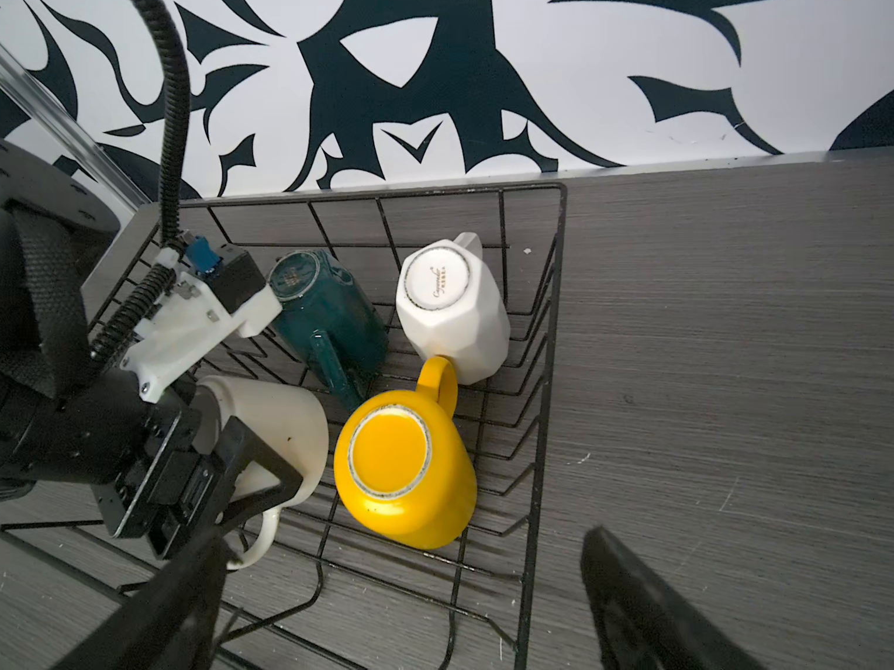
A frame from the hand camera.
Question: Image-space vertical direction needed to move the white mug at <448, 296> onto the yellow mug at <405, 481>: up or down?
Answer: down

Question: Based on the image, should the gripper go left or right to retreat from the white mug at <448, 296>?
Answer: left

